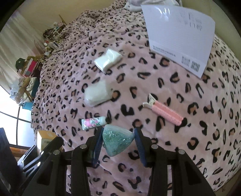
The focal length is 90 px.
From where the picture was taken, the small tube @ [94, 122] is about 10.4 in away.
Seen from the camera, the bedspread @ [165, 84] lies at a depth of 8.8 in.
The z-distance from the camera to the card @ [179, 37] is 5.7 in.
The estimated depth of the spot at pixel [91, 109] from the camera is 11.7 in.
Compared with the hair roller clip @ [164, 110], the spot at pixel [67, 46] is farther from the lens by 16.7 in.
The spot at pixel [191, 102] sits 7.4 in from the camera.
A string stretched from the card @ [179, 37] to the small tube @ [94, 122] would measure 13.0 in.
